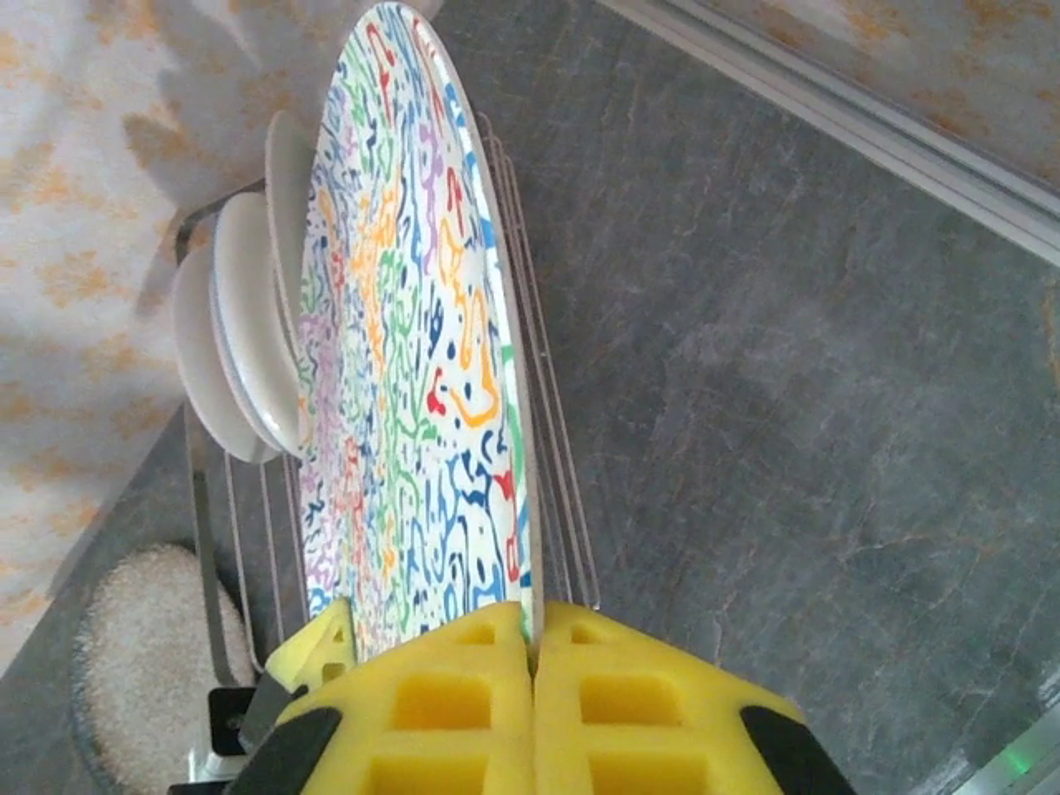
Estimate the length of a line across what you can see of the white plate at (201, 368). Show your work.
True size ~ 14.8 cm
Edges: (179, 269), (245, 460)
Apparent size = sqrt((245 - 179)**2 + (460 - 269)**2) = 202 px
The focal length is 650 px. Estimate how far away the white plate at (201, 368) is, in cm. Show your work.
Distance from the camera = focal length * true size / apparent size = 650 * 14.8 / 202 = 47.6 cm
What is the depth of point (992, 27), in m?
0.36
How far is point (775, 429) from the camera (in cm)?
45.1
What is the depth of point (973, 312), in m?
0.41
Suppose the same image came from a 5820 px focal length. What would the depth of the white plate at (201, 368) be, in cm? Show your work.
Distance from the camera = focal length * true size / apparent size = 5820 * 14.8 / 202 = 426.4 cm
